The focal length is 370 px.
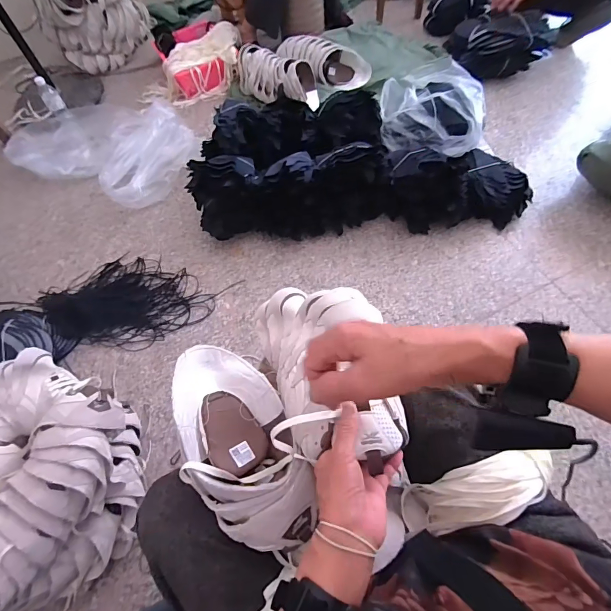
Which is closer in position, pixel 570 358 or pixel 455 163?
pixel 570 358

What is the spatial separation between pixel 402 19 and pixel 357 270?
1586 mm

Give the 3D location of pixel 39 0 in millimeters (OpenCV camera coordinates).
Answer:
(-1061, -1216, 1469)

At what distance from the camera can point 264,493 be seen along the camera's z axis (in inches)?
15.89

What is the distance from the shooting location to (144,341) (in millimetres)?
1059

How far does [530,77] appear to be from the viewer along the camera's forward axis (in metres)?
1.553

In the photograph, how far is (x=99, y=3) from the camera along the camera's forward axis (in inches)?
61.26

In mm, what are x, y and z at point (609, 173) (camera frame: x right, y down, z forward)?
(911, -396, 1102)

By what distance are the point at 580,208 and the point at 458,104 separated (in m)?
0.525

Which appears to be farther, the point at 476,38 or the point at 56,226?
the point at 476,38

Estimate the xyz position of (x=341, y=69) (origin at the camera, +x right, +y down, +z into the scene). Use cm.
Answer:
(15.2, -100.7, 157.2)

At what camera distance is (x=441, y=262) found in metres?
1.120

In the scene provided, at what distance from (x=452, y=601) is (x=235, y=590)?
0.757ft

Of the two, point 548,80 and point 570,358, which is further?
point 548,80

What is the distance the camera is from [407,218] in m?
1.158

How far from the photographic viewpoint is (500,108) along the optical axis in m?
1.483

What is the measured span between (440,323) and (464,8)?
62.76 inches

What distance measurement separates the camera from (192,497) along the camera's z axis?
0.435m

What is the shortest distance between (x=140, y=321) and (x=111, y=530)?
1.763 feet

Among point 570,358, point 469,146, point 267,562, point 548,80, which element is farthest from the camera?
point 548,80

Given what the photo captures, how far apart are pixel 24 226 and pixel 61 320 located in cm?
49.9

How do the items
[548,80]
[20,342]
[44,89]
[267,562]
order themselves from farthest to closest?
[548,80], [44,89], [20,342], [267,562]

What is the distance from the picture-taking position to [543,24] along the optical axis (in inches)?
58.36
